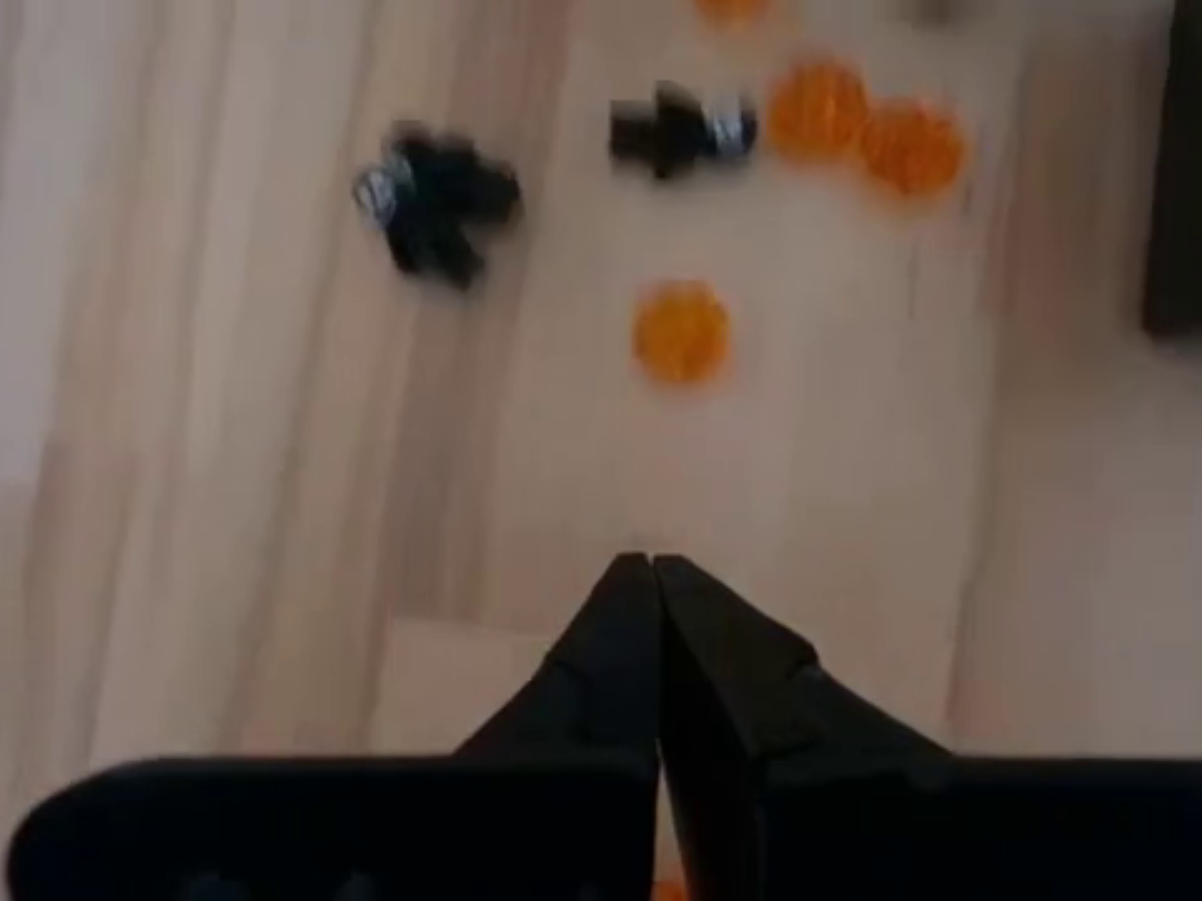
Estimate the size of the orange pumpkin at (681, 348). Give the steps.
True size: about 2.4 cm
Opposite edges: (681, 284), (681, 384)
Apparent size = 384 - 284 = 100 px
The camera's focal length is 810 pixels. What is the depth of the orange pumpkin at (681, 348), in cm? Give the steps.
Depth = focal length * true size / apparent size = 810 * 2.4 / 100 = 19.4 cm
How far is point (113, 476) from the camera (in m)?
0.203
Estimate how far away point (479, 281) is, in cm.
20.0
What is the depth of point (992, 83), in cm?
19.4
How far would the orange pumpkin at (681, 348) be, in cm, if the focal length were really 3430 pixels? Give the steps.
Depth = focal length * true size / apparent size = 3430 * 2.4 / 100 = 82.3 cm
